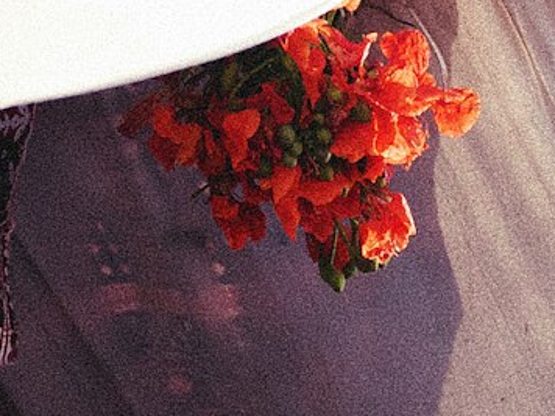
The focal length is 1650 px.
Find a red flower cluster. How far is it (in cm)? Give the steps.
Position in the image: (306, 139)
Edge pixels: (125, 131), (473, 122)
Span in the image = sqrt((473 - 125)**2 + (131 - 122)**2) = 348 px
Actual span ~ 15.8 cm
Distance from the camera = focal length * actual span / span in the image = 1650 * 15.8 / 348 = 74.9 cm
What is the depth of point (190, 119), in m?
0.761
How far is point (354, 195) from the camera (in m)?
0.749
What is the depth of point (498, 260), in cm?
83.6
